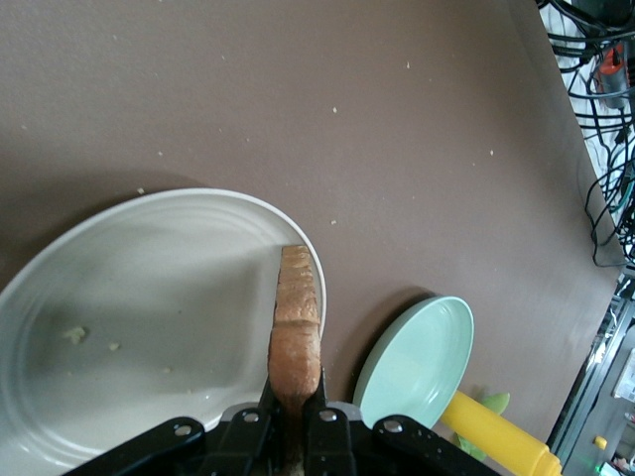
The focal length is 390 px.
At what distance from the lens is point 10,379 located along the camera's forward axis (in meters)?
0.18

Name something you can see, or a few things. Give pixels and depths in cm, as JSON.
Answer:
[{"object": "slice", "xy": [296, 328], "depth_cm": 14.1}, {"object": "beige plate", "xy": [149, 297], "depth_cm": 21.6}]

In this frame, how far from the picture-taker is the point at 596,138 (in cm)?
63.2

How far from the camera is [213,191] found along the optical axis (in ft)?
0.70

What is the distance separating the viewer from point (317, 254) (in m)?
0.30

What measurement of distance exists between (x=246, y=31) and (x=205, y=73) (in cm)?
3.5

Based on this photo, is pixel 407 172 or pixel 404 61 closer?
pixel 404 61

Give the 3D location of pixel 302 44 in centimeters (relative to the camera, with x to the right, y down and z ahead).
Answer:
(-1.2, -12.3, 23.8)

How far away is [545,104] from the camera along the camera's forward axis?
1.564 ft

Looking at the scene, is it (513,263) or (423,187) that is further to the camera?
(513,263)

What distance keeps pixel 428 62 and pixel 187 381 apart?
304mm

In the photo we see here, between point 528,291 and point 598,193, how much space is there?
0.27 metres

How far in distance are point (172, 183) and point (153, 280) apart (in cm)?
5.5

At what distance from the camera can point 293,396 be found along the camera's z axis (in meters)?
0.13

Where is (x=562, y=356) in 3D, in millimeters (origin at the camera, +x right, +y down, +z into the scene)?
(603, 285, 952)

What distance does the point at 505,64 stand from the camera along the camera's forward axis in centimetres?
39.1

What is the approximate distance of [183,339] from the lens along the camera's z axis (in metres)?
0.24

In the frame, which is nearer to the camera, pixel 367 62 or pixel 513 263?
pixel 367 62
